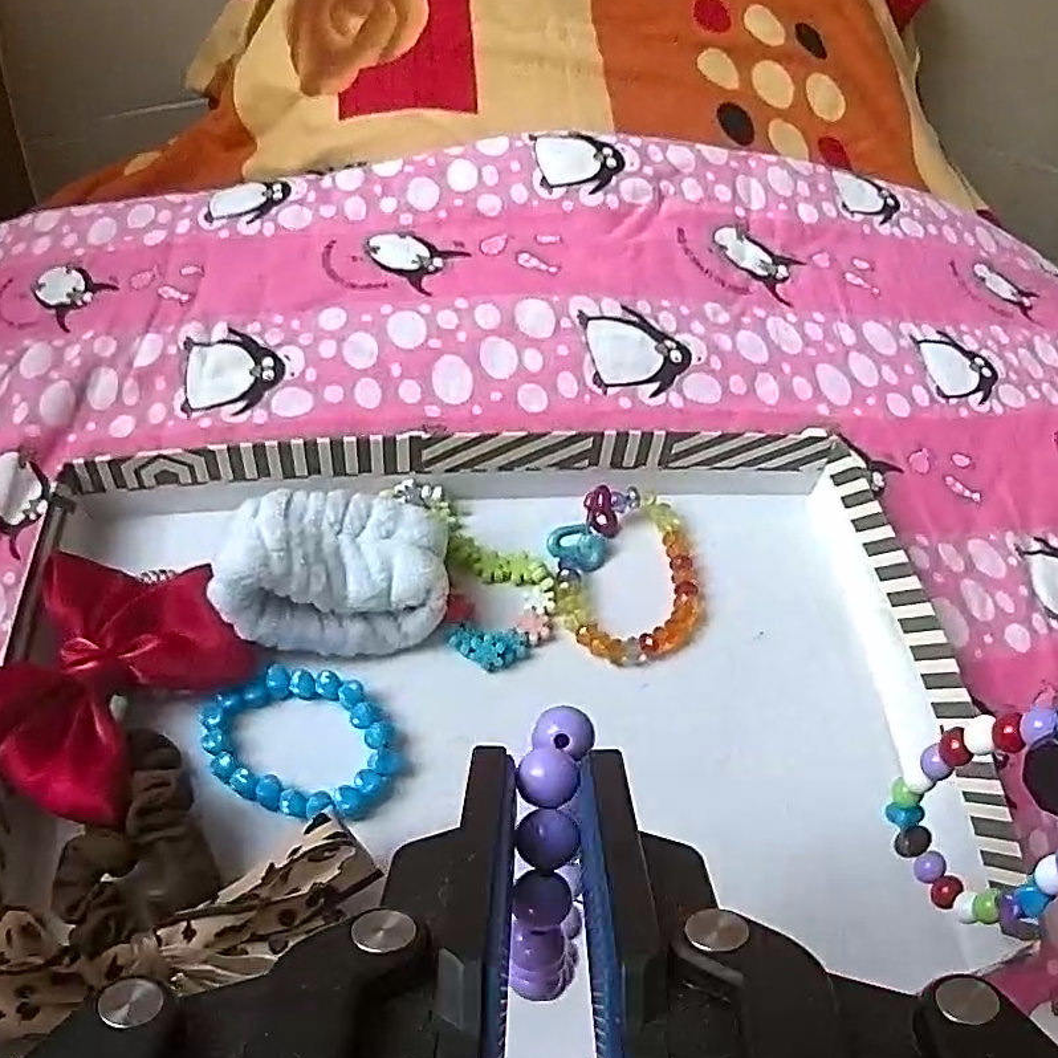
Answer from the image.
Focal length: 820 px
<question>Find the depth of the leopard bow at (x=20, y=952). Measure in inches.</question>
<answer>Depth: 6.6 in.</answer>
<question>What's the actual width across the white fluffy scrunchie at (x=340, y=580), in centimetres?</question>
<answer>Around 7.9 cm, I'd say.</answer>
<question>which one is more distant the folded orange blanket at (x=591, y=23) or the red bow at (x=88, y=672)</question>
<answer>The folded orange blanket lies farther out.</answer>
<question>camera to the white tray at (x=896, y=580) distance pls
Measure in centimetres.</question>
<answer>Approximately 30.3 cm.</answer>
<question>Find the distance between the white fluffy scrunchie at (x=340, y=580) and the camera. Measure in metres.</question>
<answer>Around 0.270 m.</answer>
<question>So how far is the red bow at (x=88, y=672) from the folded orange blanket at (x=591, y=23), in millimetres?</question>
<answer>Approximately 487 mm.</answer>
